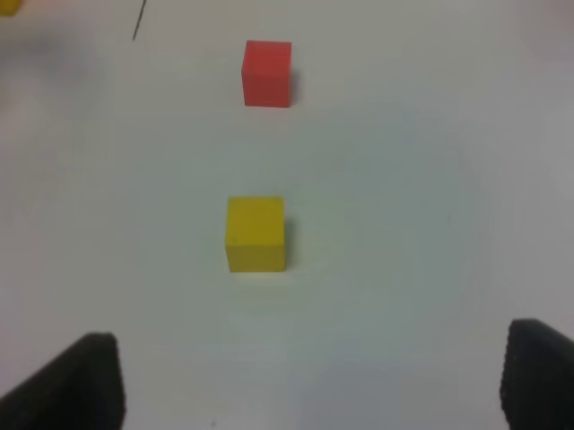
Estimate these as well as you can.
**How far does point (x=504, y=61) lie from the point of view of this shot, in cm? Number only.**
52.1

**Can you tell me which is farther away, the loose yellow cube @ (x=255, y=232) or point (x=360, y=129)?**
point (x=360, y=129)

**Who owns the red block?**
Can't tell from the photo.

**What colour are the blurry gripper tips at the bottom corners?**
They are black.

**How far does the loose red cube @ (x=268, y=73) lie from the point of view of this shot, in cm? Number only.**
45.1

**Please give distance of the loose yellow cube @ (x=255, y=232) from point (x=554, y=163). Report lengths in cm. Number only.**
26.0

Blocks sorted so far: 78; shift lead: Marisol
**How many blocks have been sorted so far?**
78 blocks

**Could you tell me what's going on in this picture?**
It looks down on a pale, smooth surface with a few small, brightly coloured blocks on it, and dark gripper tips poke in at the bottom corners.

